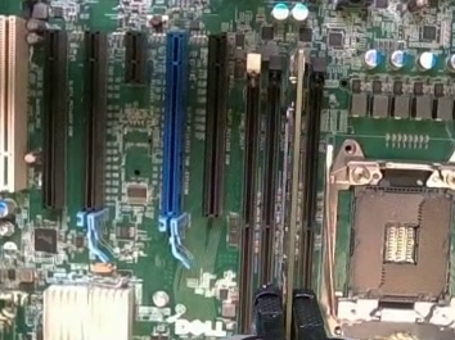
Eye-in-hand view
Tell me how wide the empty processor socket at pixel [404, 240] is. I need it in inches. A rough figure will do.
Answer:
The empty processor socket at pixel [404, 240]: about 2 in.
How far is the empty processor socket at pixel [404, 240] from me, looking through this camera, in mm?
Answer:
I'd estimate 255 mm.
